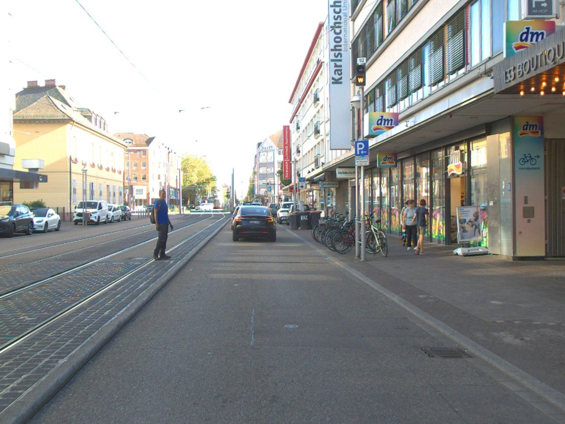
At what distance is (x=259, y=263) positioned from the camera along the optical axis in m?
16.8

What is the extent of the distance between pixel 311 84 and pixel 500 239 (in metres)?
47.5

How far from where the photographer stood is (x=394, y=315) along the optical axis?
920 cm

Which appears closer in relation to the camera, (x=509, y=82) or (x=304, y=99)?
(x=509, y=82)

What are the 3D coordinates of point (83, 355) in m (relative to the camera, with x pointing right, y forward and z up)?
(-1.96, 6.10, -1.35)

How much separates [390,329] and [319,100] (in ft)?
161

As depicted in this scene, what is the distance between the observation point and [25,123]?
5580 cm

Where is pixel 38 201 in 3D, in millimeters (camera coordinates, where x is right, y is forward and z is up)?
(-22297, 56322, 860)

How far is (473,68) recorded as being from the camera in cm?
1829

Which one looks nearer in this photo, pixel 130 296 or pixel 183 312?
pixel 183 312

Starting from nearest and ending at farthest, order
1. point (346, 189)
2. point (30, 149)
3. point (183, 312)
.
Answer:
point (183, 312) → point (346, 189) → point (30, 149)

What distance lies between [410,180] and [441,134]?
588cm

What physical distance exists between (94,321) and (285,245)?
1651 cm

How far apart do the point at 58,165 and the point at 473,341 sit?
5483 cm

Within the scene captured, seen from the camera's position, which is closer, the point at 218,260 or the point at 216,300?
the point at 216,300

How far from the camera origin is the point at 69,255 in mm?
18689

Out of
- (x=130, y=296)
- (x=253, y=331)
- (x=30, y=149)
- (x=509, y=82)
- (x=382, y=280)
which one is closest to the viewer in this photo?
(x=253, y=331)

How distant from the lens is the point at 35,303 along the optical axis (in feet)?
31.3

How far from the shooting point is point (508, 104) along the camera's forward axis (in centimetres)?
1387

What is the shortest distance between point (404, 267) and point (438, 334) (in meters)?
7.29

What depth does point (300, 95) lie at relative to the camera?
73.9 metres

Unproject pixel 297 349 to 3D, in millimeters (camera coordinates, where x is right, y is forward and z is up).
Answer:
(168, 6845, -1440)

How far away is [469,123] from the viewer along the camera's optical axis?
16920mm
